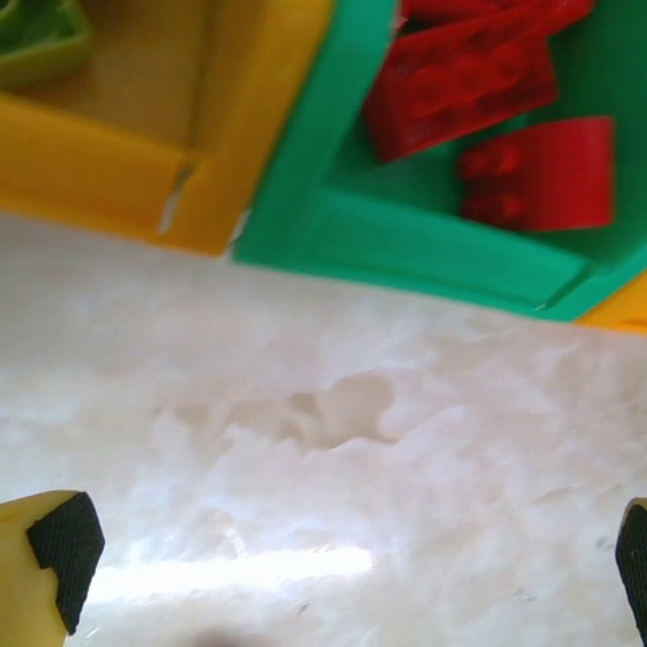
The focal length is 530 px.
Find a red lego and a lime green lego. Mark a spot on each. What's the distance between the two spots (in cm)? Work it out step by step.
Red lego: at (542, 178), depth ~ 16.3 cm
Lime green lego: at (0, 43), depth ~ 11.8 cm
Offset in the image plane ~ 13.9 cm
Depth offset = 16.3 - 11.8 = 4.5 cm
Straight-line distance = sqrt(offset in the image plane**2 + depth offset**2) = sqrt(13.9**2 + 4.5**2) = 14.6 cm
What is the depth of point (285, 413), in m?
0.178
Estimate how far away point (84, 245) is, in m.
0.147
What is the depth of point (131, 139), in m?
0.109
